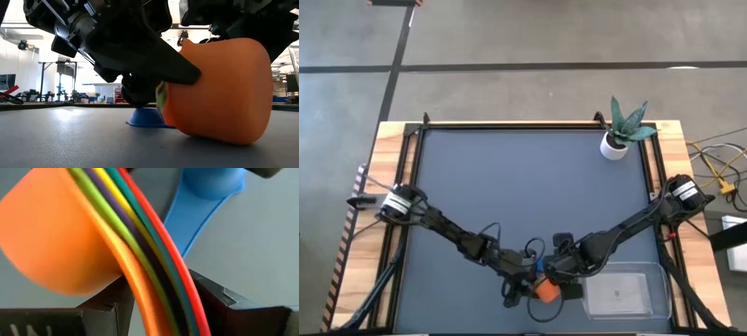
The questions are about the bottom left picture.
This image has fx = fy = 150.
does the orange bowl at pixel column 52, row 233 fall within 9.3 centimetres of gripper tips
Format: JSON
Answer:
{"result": true}
